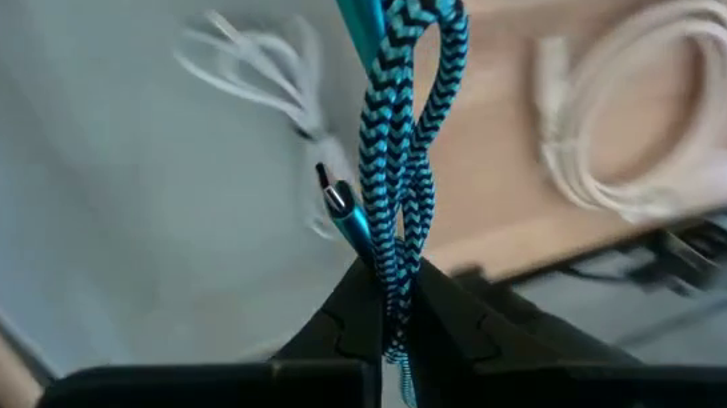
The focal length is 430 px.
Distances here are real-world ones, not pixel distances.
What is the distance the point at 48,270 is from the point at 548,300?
33.8 cm

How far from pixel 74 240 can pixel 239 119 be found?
0.326ft

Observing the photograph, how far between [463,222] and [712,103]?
18.3 cm

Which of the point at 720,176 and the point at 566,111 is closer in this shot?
the point at 566,111

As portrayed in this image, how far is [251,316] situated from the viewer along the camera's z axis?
0.257m

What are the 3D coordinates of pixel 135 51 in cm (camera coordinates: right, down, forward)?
(-9.3, -6.2, 17.0)

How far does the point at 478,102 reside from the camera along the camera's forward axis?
0.772 ft

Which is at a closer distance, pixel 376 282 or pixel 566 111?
pixel 376 282

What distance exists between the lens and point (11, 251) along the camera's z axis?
194mm

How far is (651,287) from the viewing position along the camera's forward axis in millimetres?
335

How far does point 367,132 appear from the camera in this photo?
0.246 feet

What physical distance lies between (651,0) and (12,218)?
1.113ft

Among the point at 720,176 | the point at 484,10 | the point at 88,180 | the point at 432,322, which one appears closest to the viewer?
the point at 432,322

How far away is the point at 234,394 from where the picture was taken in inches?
1.39

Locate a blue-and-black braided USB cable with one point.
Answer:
(404, 151)

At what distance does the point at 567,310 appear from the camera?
0.366 metres

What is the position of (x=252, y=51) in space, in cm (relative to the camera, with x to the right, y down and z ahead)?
(-4.8, -6.6, 18.2)

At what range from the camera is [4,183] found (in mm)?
180
